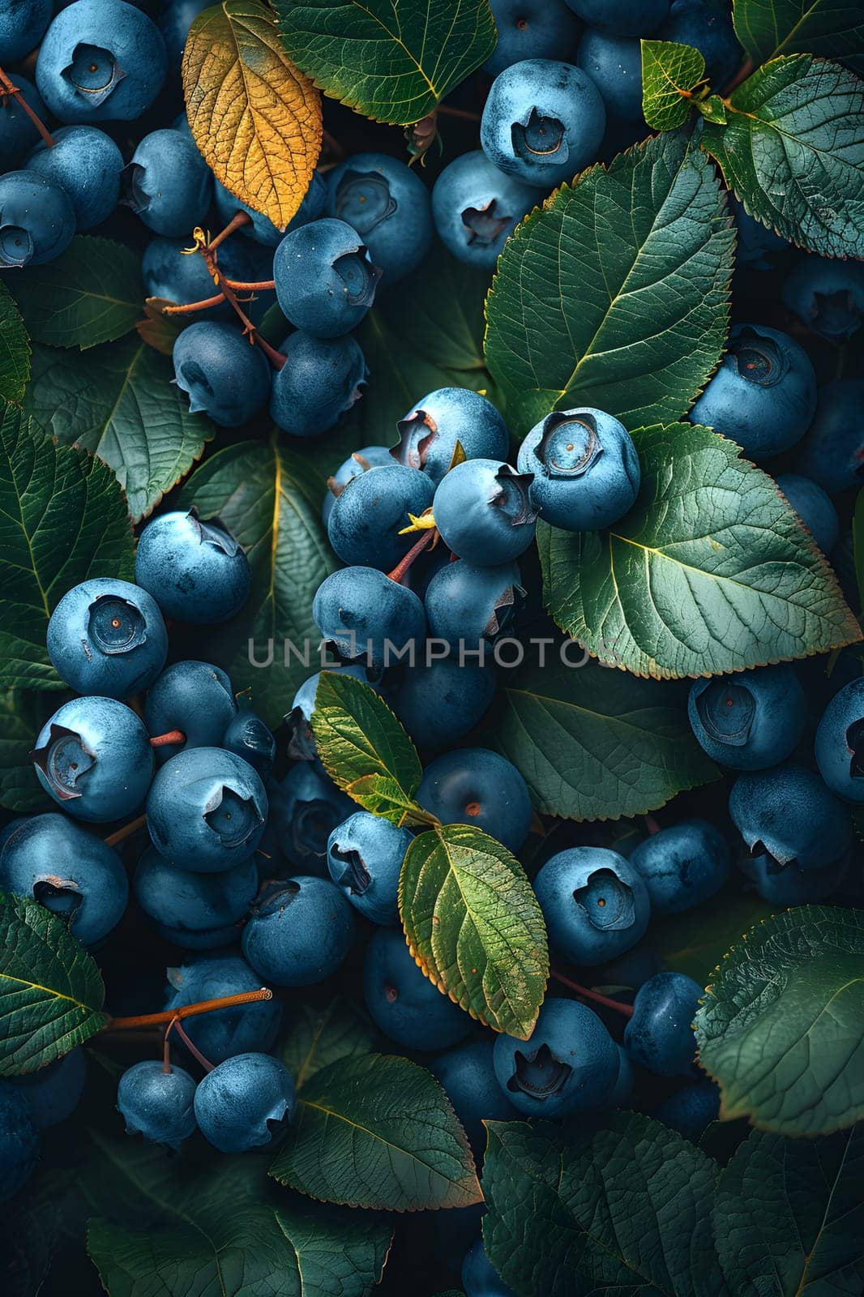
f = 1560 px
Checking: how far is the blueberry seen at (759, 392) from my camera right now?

Estimated at 182 millimetres.

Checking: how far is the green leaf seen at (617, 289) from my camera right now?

Estimated at 182 millimetres.

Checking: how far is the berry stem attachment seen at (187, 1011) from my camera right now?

Estimated at 174 millimetres.

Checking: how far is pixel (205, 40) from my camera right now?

Estimated at 186 millimetres.

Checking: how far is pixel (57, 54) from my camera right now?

Estimated at 186 millimetres.

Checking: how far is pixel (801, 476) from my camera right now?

Estimated at 190 millimetres.

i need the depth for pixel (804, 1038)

Depth: 159 millimetres.

